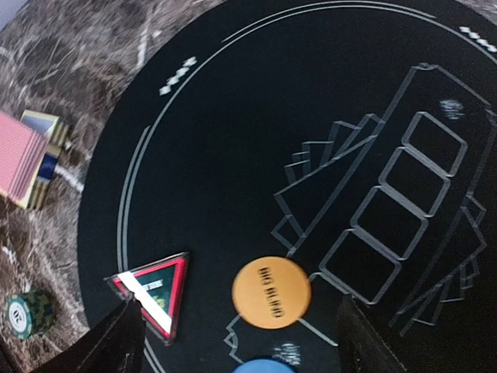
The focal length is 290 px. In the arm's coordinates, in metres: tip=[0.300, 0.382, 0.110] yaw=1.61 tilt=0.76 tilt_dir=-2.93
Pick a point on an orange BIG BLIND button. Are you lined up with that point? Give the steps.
Orange BIG BLIND button: pixel (271, 286)
Spot straight below the gripper: (265, 288)
Offset right in the picture ~ 0.004 m
Offset up in the picture ~ 0.001 m
Picture right, in the arm's axes = (cos(yaw), sin(yaw)) = (cos(1.61), sin(1.61)) = (-0.039, 0.999)
Picture up, in the arm's axes = (-sin(yaw), cos(yaw)) = (-0.999, -0.039)
Move = offset right * picture right + offset up * picture up = 0.004 * (-0.039, 0.999) + 0.001 * (-0.999, -0.039) = (-0.001, 0.004) m
Goal = tip + move = (0.300, 0.382) + (-0.001, 0.004) = (0.299, 0.386) m
Distance to move = sqrt((-0.001)**2 + 0.004**2) = 0.004 m
Lined up (within 0.02 m)? 0.004 < 0.02, so yes
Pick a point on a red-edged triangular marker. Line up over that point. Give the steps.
Red-edged triangular marker: pixel (157, 282)
Spot straight below the gripper: (265, 288)
Offset right in the picture ~ -0.077 m
Offset up in the picture ~ 0.001 m
Picture right, in the arm's axes = (cos(yaw), sin(yaw)) = (cos(1.61), sin(1.61)) = (-0.039, 0.999)
Picture up, in the arm's axes = (-sin(yaw), cos(yaw)) = (-0.999, -0.039)
Move = offset right * picture right + offset up * picture up = -0.077 * (-0.039, 0.999) + 0.001 * (-0.999, -0.039) = (0.002, -0.077) m
Goal = tip + move = (0.300, 0.382) + (0.002, -0.077) = (0.302, 0.305) m
Distance to move = sqrt(0.002**2 + (-0.077)**2) = 0.077 m
Lined up already (within 0.02 m)? 0.077 >= 0.02, so no
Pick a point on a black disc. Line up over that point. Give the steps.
Black disc: pixel (328, 124)
Spot straight below the gripper: (265, 288)
Offset right in the picture ~ 0.048 m
Offset up in the picture ~ 0.111 m
Picture right, in the arm's axes = (cos(yaw), sin(yaw)) = (cos(1.61), sin(1.61)) = (-0.039, 0.999)
Picture up, in the arm's axes = (-sin(yaw), cos(yaw)) = (-0.999, -0.039)
Move = offset right * picture right + offset up * picture up = 0.048 * (-0.039, 0.999) + 0.111 * (-0.999, -0.039) = (-0.113, 0.044) m
Goal = tip + move = (0.300, 0.382) + (-0.113, 0.044) = (0.187, 0.426) m
Distance to move = sqrt((-0.113)**2 + 0.044**2) = 0.121 m
Lined up already (within 0.02 m)? 0.121 >= 0.02, so no
